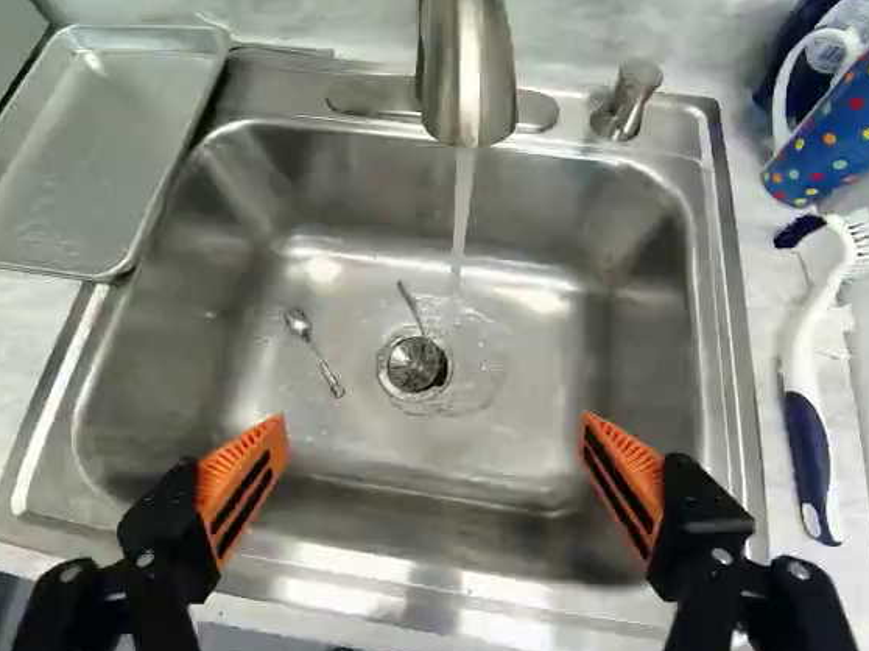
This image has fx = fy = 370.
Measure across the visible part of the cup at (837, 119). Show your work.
Actual size ≈ 12.7 cm
Edge pixels: (837, 30), (837, 186)
Size in pixels = 186 − 30 = 156 px
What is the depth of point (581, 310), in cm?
54.8
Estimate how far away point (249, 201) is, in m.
0.49
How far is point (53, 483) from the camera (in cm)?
30.7
